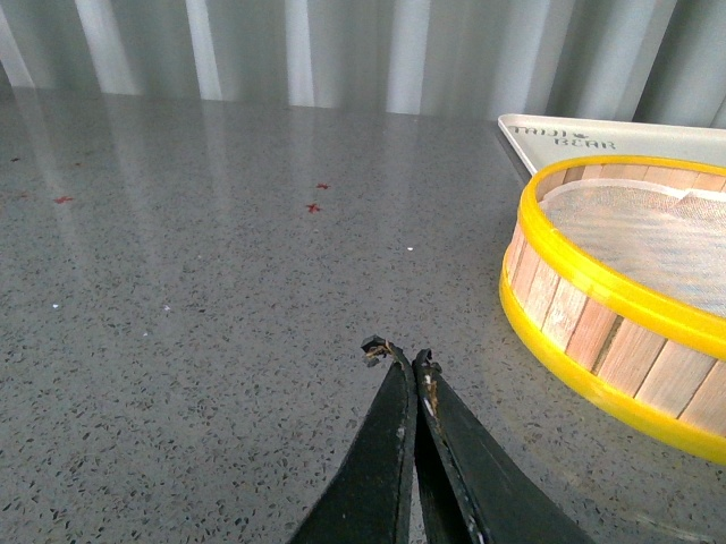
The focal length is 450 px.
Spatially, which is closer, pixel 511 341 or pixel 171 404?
pixel 171 404

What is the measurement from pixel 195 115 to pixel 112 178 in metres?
0.236

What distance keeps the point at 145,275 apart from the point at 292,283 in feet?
0.324

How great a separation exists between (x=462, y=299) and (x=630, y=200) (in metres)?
0.175

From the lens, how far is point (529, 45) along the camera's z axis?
62.7 cm

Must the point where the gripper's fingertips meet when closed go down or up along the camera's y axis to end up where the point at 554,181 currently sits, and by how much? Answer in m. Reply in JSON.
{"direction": "up", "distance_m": 0.088}

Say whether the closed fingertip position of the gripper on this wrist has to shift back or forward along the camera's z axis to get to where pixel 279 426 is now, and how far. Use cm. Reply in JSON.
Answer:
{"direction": "forward", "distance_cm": 10.8}

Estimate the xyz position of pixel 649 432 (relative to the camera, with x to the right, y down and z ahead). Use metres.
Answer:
(0.137, 0.074, 0.215)

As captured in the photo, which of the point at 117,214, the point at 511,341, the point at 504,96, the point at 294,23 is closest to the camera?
the point at 511,341

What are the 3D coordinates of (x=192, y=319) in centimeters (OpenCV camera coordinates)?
(-10.2, 2.4, 26.9)

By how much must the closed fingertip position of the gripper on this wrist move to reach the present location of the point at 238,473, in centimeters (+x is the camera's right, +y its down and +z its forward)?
(-6.3, 6.4, 8.8)

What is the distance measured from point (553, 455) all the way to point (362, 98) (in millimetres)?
618

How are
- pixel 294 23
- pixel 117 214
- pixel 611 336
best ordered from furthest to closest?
pixel 294 23 → pixel 117 214 → pixel 611 336

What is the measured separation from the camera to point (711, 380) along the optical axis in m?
0.190

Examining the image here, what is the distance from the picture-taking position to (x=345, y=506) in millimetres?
60

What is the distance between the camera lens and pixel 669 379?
0.656ft

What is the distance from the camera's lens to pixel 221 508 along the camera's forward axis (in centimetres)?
17.8

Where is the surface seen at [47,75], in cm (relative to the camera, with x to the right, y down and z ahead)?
(-49.9, -32.1, 70.9)

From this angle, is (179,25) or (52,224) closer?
(52,224)

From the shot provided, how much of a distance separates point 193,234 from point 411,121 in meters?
0.408

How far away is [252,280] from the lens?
1.003 ft

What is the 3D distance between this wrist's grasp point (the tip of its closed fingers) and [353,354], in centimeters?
15.3

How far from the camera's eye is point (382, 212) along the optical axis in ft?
1.322

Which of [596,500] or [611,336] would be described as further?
[611,336]

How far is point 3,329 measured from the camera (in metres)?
0.254

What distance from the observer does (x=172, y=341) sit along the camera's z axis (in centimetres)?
25.2

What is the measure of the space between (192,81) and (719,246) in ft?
2.317
